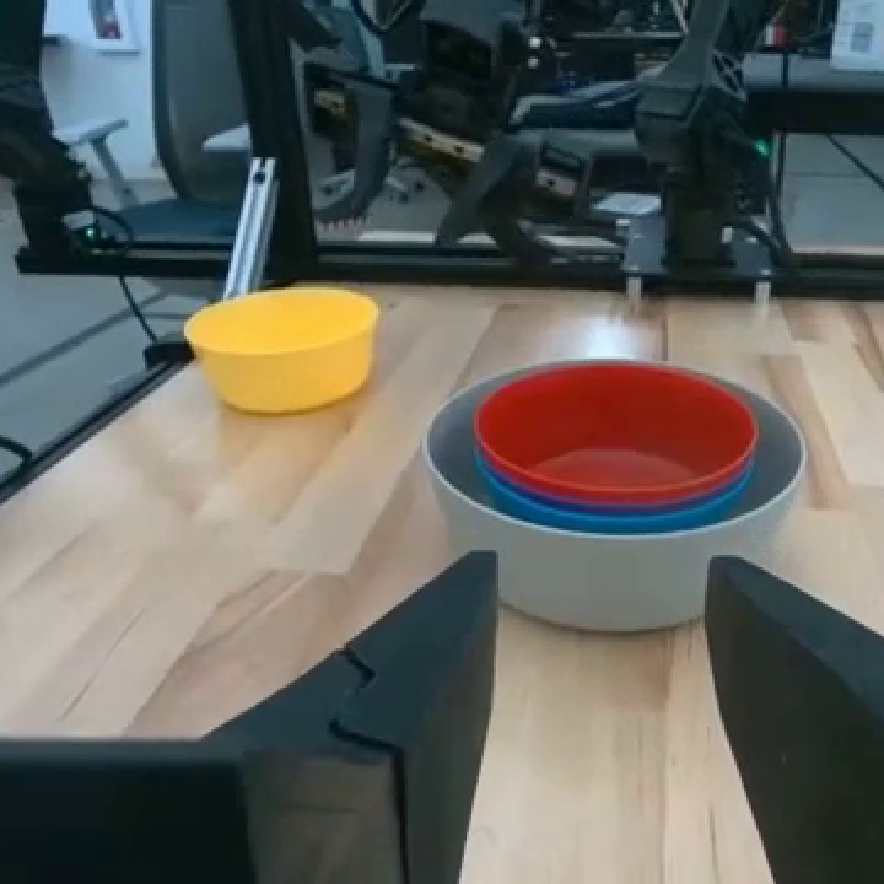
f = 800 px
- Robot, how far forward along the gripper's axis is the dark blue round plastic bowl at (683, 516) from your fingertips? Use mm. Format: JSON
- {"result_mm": 165}
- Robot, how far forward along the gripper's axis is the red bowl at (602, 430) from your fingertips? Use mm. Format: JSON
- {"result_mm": 265}
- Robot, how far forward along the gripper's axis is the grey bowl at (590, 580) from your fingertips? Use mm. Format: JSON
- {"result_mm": 152}
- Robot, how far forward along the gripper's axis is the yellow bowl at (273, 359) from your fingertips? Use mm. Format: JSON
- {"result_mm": 353}
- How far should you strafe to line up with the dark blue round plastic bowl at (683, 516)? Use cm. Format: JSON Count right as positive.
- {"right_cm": 4.0}
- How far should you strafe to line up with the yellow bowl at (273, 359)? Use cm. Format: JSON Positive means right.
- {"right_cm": -16.7}
